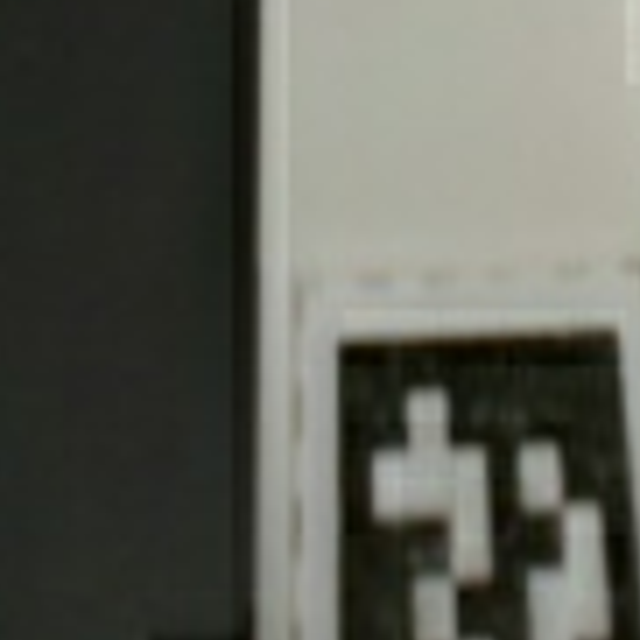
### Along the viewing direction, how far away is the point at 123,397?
I'd say 24.6cm.

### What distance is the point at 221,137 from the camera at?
The depth is 24.4cm.

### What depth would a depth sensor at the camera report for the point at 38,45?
It's 23.5cm away.

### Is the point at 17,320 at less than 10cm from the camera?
No.

